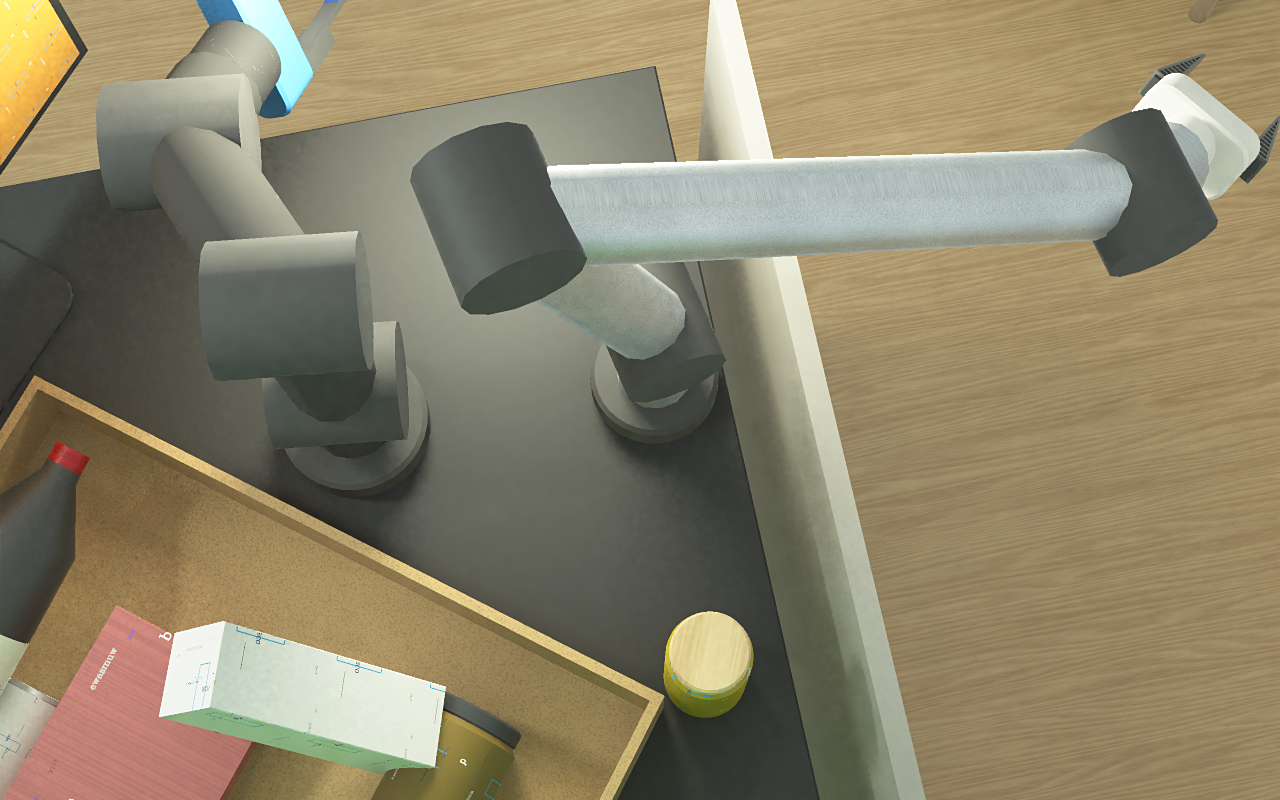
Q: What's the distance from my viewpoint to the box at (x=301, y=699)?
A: Around 1.56 metres.
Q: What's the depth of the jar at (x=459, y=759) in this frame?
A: Its depth is about 1.64 metres.
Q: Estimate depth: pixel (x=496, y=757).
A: The depth is 1.65 metres.
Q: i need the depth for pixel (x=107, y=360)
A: Looks like 1.83 metres.
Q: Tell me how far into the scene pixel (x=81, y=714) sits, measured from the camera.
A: Somewhere near 1.66 metres.
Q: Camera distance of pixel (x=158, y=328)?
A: Maybe 1.83 metres.
